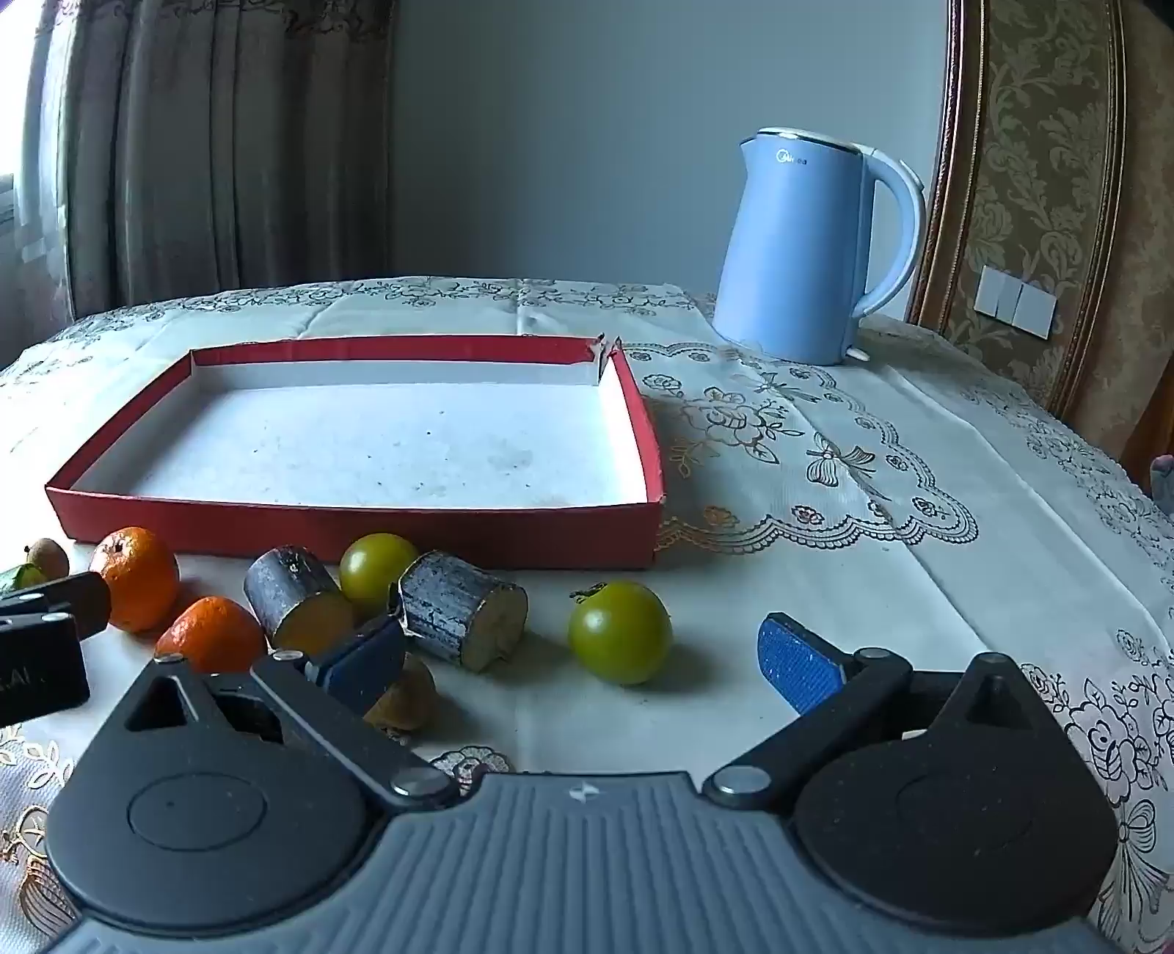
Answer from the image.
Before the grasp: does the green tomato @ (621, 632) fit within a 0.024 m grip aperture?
nope

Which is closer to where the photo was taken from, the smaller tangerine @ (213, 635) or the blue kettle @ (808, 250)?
The smaller tangerine.

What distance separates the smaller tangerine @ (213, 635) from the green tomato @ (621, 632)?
Roughly 12.9 cm in a straight line.

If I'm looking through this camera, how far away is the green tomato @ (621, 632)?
The camera is 17.3 cm from the green tomato @ (621, 632).

